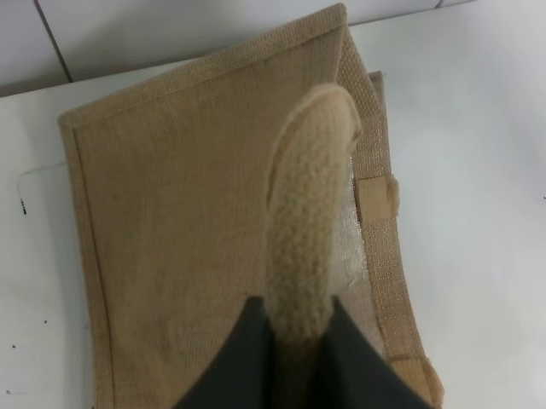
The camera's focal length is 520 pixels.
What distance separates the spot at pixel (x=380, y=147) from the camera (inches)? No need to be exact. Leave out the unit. 19
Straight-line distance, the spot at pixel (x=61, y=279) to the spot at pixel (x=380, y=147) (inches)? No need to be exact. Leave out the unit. 12
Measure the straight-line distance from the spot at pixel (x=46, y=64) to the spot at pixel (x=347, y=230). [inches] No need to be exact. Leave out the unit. 13
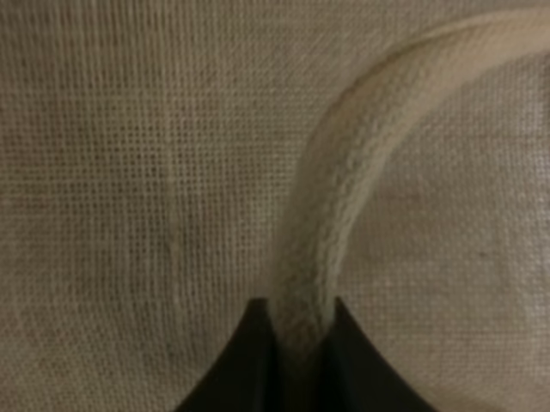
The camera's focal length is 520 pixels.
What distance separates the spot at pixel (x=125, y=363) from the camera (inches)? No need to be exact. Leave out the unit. 7
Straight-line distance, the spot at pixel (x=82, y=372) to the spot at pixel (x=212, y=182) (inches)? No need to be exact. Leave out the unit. 3
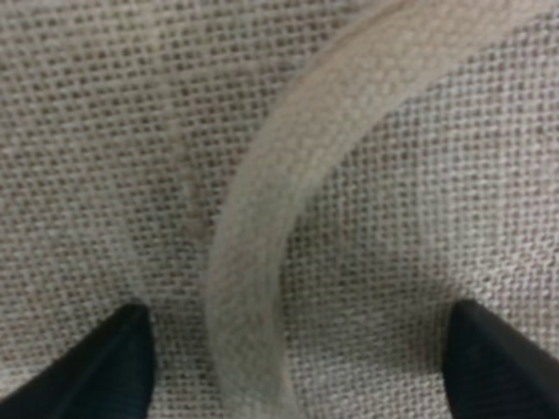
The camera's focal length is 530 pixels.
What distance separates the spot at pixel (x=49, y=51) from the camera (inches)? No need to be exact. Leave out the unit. 4
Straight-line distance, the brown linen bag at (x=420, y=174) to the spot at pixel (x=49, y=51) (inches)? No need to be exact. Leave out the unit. 3
